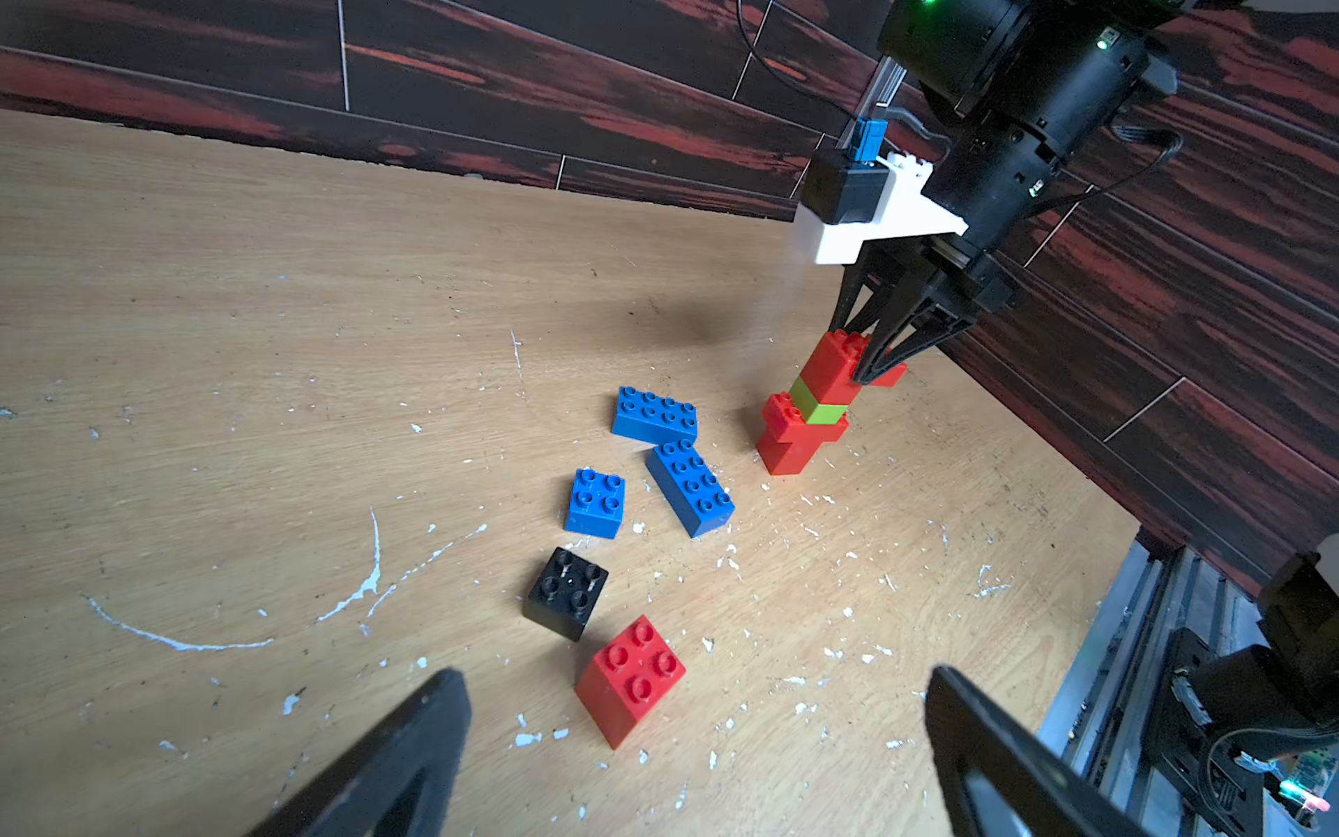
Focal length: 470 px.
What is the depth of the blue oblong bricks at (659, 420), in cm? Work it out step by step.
Actual span ≈ 6.4 cm
Endpoints: (616, 409), (698, 431)
Span in pixels = √((698 - 616)² + (431 - 409)²) = 85 px
Distance from the camera = focal length · actual span / span in pixels = 470 · 6.4 / 85 = 35.4 cm
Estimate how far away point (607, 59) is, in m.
0.535
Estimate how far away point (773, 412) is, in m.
0.361
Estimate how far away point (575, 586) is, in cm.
24.1
